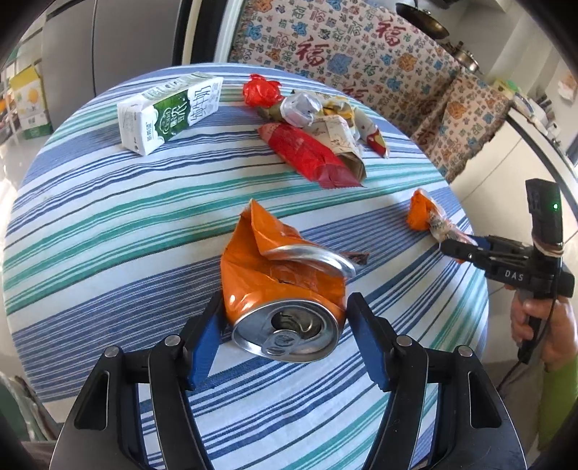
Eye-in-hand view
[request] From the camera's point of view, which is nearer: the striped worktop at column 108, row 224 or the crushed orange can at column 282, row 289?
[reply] crushed orange can
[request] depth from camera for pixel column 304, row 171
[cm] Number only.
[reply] 16.6
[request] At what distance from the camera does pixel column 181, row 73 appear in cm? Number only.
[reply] 26.8
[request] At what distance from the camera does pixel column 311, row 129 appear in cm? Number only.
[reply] 19.6
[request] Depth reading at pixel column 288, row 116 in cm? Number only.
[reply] 17.8
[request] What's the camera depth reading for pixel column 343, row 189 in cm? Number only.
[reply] 20.8
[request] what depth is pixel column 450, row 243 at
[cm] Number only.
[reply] 18.1
